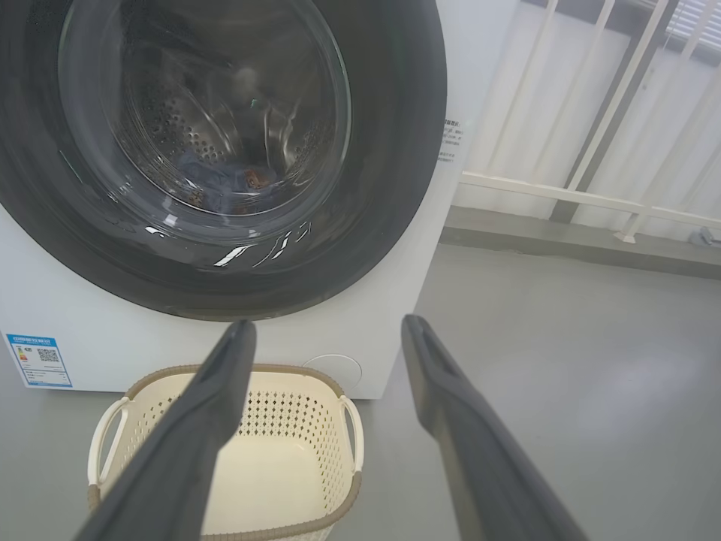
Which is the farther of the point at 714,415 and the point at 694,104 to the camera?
the point at 694,104

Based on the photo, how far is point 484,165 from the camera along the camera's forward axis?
4.501ft

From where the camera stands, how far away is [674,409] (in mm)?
817

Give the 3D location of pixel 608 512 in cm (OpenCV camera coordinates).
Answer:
(38.5, 37.7, 57.6)

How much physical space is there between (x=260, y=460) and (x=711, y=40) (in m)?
1.890

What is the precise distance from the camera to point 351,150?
387 millimetres

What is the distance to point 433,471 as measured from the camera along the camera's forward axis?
575 millimetres

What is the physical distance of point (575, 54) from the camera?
1222 millimetres

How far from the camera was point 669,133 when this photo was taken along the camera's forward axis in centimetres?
141.7

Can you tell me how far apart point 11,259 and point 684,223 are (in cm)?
225.1

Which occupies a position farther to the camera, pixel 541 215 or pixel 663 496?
pixel 541 215

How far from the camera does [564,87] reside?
50.19 inches

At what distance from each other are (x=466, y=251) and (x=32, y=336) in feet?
4.082

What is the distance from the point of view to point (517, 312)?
3.451 ft

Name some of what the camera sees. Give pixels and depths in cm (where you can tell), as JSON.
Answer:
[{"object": "washing machine", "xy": [451, 68], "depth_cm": 37.5}, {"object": "clothes", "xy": [225, 184]}, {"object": "white railing", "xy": [609, 199], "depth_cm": 149.3}, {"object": "blue label sticker", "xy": [38, 361], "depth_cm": 48.7}, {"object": "basket", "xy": [308, 444], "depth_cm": 56.1}]

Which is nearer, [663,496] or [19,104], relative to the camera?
[19,104]

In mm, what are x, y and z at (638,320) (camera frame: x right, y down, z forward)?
(850, 154, 1148)

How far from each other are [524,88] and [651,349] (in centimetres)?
89.4
